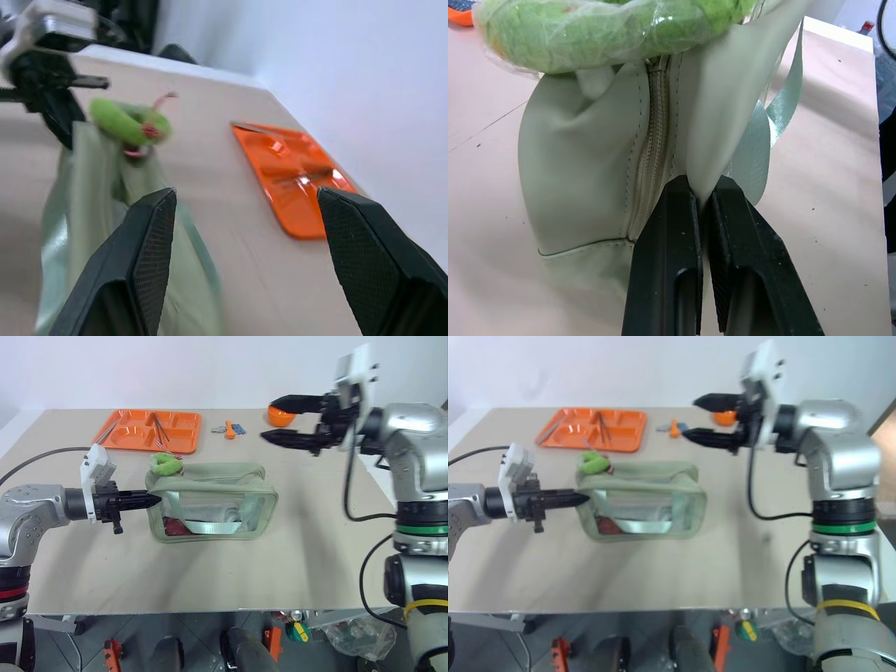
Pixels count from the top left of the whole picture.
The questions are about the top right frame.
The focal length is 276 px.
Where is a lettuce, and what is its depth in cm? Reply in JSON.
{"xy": [609, 28], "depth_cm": 7.0}
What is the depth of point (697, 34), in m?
0.07
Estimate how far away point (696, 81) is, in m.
0.08
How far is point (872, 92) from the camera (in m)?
0.44
